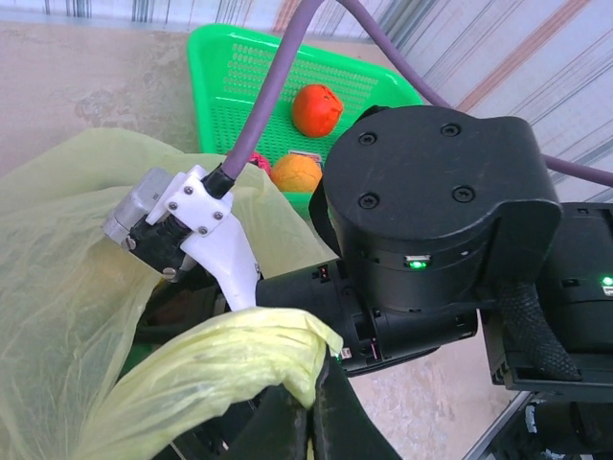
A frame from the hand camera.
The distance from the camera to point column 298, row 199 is 41.6 cm.
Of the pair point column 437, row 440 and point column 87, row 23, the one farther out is point column 87, row 23.
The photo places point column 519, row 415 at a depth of 50.1 cm.
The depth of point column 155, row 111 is 48.1 cm.
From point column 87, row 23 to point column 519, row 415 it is 80.6 cm.
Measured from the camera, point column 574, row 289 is 15.0 cm away.
